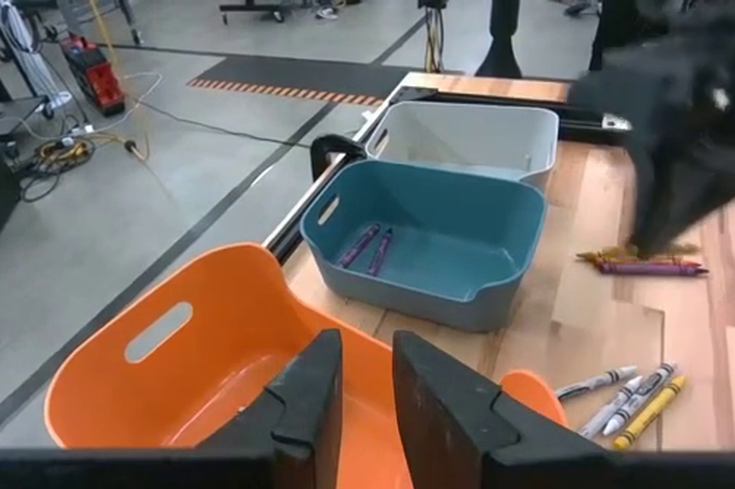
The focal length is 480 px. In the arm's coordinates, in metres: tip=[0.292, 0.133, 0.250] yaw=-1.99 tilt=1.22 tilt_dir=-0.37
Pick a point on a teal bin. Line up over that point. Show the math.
Teal bin: pixel (464, 218)
Spot straight below the gripper: below the image
Gap right in the image ≈ 0.108 m
Gap up in the image ≈ 0.338 m
Image right, in the arm's axes = (cos(yaw), sin(yaw)) = (cos(-1.99), sin(-1.99)) = (-0.407, -0.913)
Image up, in the arm's axes = (-sin(yaw), cos(yaw)) = (0.913, -0.407)
Move = gap right × image right + gap up × image up = 0.108 × (-0.407, -0.913) + 0.338 × (0.913, -0.407) = (0.265, -0.236) m
Target = tip + move = (0.292, 0.133) + (0.265, -0.236) = (0.557, -0.103) m
Distance to move = √(0.265² + (-0.236)²) = 0.355 m
Lined up before the move (within 0.02 m)? 0.355 ≥ 0.02, so no
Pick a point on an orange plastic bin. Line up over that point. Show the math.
Orange plastic bin: pixel (160, 401)
Spot straight below the gripper: below the image
Gap right in the image ≈ -0.168 m
Gap up in the image ≈ 0.144 m
Image right, in the arm's axes = (cos(yaw), sin(yaw)) = (cos(-1.99), sin(-1.99)) = (-0.407, -0.913)
Image up, in the arm's axes = (-sin(yaw), cos(yaw)) = (0.913, -0.407)
Move = gap right × image right + gap up × image up = -0.168 × (-0.407, -0.913) + 0.144 × (0.913, -0.407) = (0.200, 0.095) m
Target = tip + move = (0.292, 0.133) + (0.200, 0.095) = (0.492, 0.228) m
Distance to move = √(0.200² + 0.095²) = 0.221 m
Lined up before the move (within 0.02 m)? 0.221 ≥ 0.02, so no
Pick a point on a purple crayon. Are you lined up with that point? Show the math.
Purple crayon: pixel (371, 232)
Spot straight below the gripper: below the image
Gap right in the image ≈ 0.011 m
Gap up in the image ≈ 0.363 m
Image right, in the arm's axes = (cos(yaw), sin(yaw)) = (cos(-1.99), sin(-1.99)) = (-0.407, -0.913)
Image up, in the arm's axes = (-sin(yaw), cos(yaw)) = (0.913, -0.407)
Move = gap right × image right + gap up × image up = 0.011 × (-0.407, -0.913) + 0.363 × (0.913, -0.407) = (0.327, -0.158) m
Target = tip + move = (0.292, 0.133) + (0.327, -0.158) = (0.619, -0.025) m
Distance to move = √(0.327² + (-0.158)²) = 0.363 m
Lined up (within 0.02 m)? 0.363 ≥ 0.02, so no
